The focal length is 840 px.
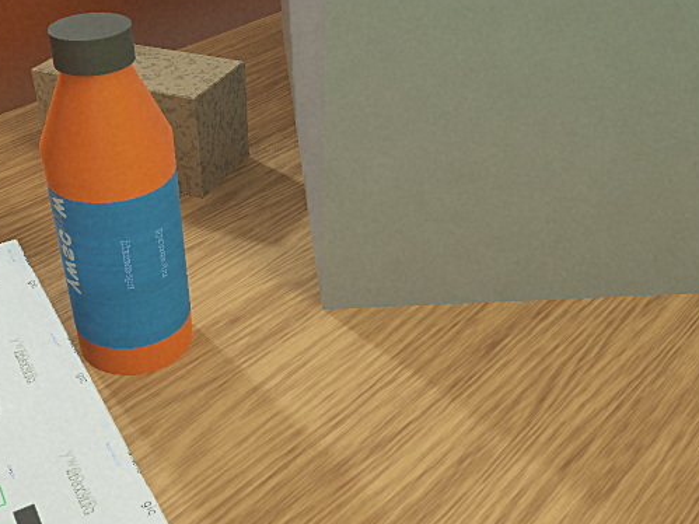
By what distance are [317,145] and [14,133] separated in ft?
0.88

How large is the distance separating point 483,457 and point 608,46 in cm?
16.6

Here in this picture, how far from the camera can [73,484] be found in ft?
0.85

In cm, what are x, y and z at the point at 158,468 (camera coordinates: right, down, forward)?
(-7.2, 7.9, 31.5)

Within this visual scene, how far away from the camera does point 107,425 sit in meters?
0.28

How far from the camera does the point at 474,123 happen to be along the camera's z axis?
35.2 cm

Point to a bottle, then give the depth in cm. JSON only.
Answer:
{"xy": [115, 201], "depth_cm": 30.8}

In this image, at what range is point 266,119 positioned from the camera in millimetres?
568

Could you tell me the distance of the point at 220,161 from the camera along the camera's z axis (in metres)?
0.49

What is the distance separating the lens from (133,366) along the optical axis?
1.160 ft

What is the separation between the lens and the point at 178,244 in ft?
1.12

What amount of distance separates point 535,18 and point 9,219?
29.9 centimetres

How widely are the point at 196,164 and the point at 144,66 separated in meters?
0.07

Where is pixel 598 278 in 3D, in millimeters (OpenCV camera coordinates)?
(115, 7, 406)

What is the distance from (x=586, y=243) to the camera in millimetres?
393
